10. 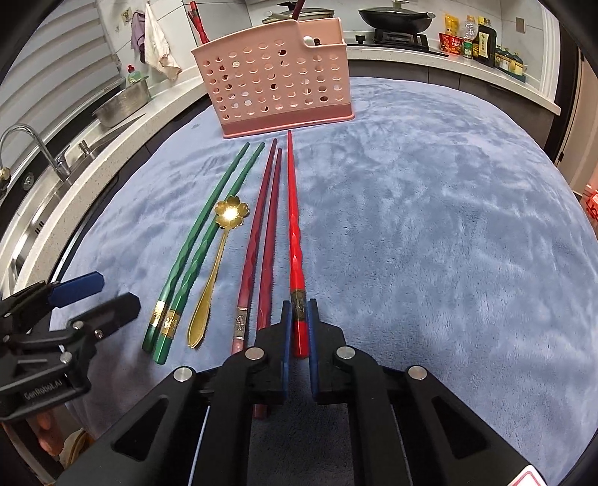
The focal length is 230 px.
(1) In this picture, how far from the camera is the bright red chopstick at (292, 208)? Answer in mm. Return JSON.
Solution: {"answer_mm": 174}
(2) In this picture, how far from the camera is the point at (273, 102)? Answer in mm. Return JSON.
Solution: {"answer_mm": 246}
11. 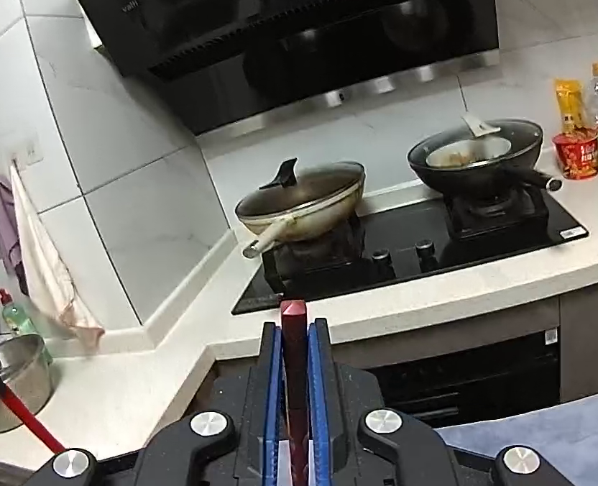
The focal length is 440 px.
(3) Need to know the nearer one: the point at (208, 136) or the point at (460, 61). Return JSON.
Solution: {"answer": "point at (460, 61)"}
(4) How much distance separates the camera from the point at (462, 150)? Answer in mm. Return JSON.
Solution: {"answer_mm": 978}
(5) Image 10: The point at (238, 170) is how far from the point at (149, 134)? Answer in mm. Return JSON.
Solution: {"answer_mm": 365}
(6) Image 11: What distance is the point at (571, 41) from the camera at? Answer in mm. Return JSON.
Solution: {"answer_mm": 1008}
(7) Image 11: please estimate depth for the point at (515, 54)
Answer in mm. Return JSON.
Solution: {"answer_mm": 1064}
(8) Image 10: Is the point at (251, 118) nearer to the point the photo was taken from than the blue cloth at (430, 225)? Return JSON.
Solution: {"answer": false}
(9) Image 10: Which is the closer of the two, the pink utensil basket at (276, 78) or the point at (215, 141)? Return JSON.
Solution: {"answer": "pink utensil basket at (276, 78)"}
